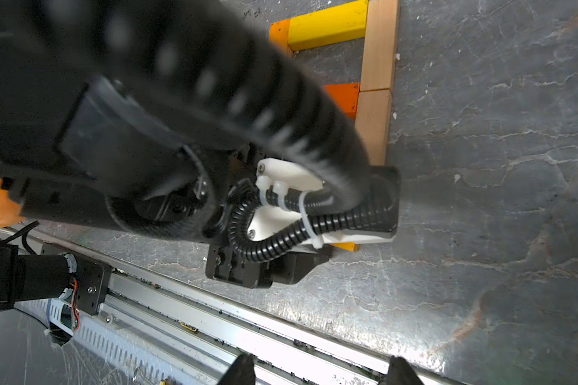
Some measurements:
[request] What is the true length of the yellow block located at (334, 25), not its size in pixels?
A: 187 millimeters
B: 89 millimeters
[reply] B: 89 millimeters
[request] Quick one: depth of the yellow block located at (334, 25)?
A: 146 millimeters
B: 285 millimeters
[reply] B: 285 millimeters
